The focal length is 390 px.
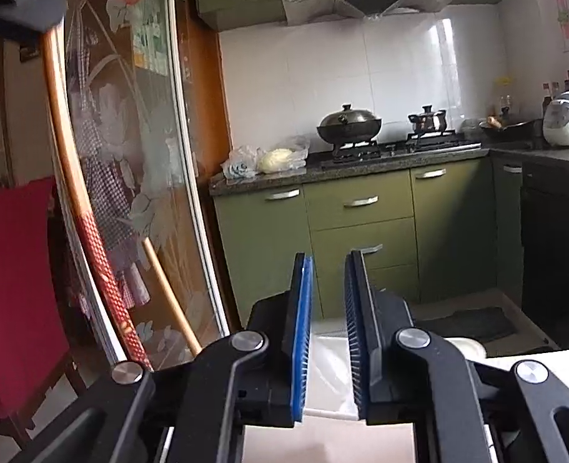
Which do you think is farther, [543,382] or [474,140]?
[474,140]

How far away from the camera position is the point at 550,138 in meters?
1.19

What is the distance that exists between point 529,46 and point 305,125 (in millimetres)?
1362

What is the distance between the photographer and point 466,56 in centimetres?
190.0

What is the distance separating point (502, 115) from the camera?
1.68m

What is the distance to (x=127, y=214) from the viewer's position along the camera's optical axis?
3.267 feet

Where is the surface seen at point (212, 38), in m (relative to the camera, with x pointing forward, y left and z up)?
(1.932, 0.427, 1.057)

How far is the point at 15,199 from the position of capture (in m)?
0.84

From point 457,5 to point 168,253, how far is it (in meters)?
2.06

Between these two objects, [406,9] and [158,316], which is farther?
[406,9]

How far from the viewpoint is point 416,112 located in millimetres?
2012

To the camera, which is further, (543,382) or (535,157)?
(535,157)

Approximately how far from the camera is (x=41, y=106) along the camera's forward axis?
2.23m

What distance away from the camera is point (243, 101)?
208.8cm

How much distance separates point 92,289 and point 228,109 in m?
1.58

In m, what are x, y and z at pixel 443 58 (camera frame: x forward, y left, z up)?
(1.919, -0.913, 0.982)

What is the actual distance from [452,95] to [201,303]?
173.9 cm
